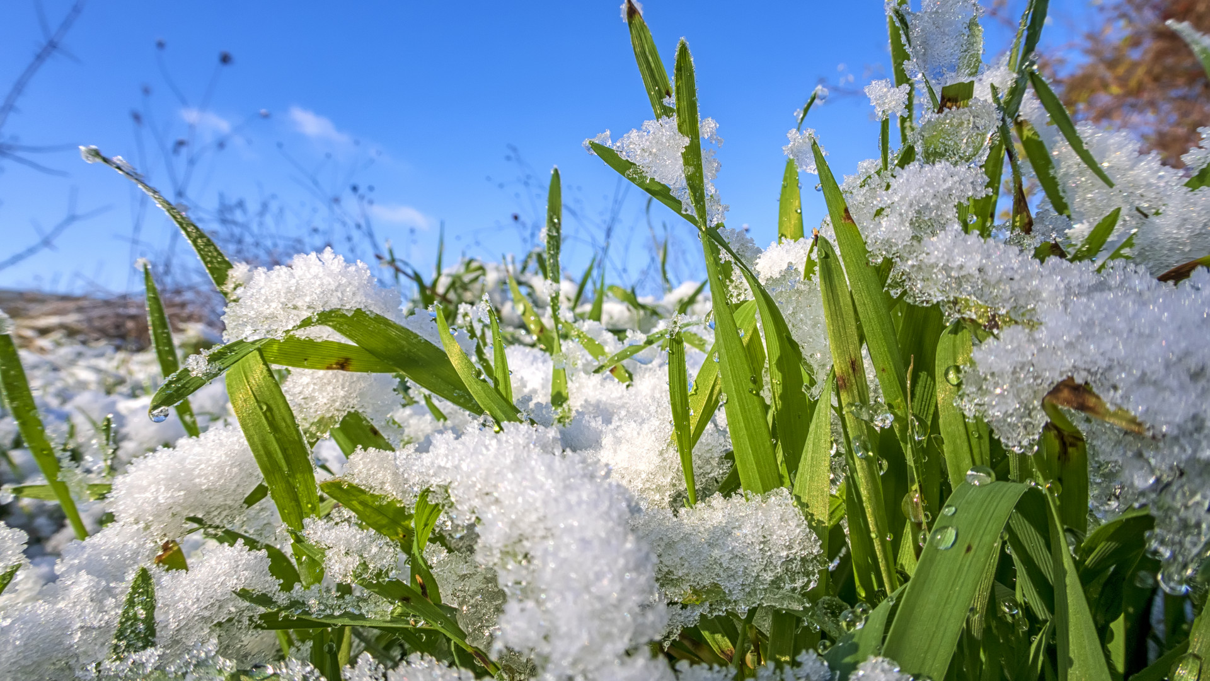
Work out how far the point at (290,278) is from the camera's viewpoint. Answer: 16.3 cm
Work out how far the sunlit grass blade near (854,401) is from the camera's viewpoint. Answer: 13.1 cm
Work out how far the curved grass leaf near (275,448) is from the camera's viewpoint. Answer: 15.1 cm
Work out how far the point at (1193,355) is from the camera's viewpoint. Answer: 10.4 cm
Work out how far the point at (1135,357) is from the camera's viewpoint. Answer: 10.6 cm
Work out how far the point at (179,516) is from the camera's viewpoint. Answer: 17.1 cm
